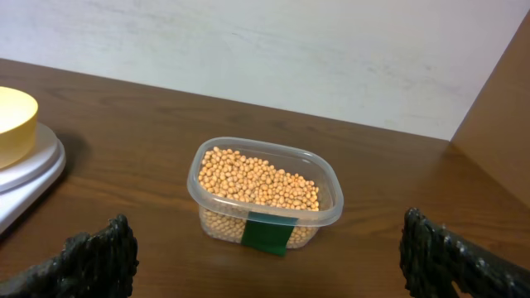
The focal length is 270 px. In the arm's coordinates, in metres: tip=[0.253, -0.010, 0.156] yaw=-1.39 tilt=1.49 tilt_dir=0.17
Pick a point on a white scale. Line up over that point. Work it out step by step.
White scale: pixel (30, 175)
Going straight down, the gripper lands: below the image
Gap right in the image: about -0.215 m
Gap up in the image: about 0.150 m
Image right, in the arm's axes = (cos(yaw), sin(yaw)) = (cos(-1.39), sin(-1.39)) = (0.180, -0.984)
Image up, in the arm's axes = (-sin(yaw), cos(yaw)) = (0.984, 0.180)
Move = gap right * image right + gap up * image up = -0.215 * (0.180, -0.984) + 0.150 * (0.984, 0.180) = (0.109, 0.239) m
Goal = tip + move = (0.253, -0.010) + (0.109, 0.239) = (0.362, 0.229) m
Length of the move = sqrt(0.109^2 + 0.239^2) = 0.263 m
Lined up to begin with (within 0.02 m)? 0.263 >= 0.02, so no
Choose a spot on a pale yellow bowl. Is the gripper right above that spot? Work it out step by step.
Pale yellow bowl: pixel (19, 107)
Going straight down, the gripper lands: below the image
Gap right in the image: about -0.250 m
Gap up in the image: about 0.198 m
Image right, in the arm's axes = (cos(yaw), sin(yaw)) = (cos(-1.39), sin(-1.39)) = (0.180, -0.984)
Image up, in the arm's axes = (-sin(yaw), cos(yaw)) = (0.984, 0.180)
Move = gap right * image right + gap up * image up = -0.250 * (0.180, -0.984) + 0.198 * (0.984, 0.180) = (0.150, 0.282) m
Goal = tip + move = (0.253, -0.010) + (0.150, 0.282) = (0.403, 0.272) m
Length of the move = sqrt(0.150^2 + 0.282^2) = 0.319 m
Lined up (within 0.02 m)? 0.319 >= 0.02, so no
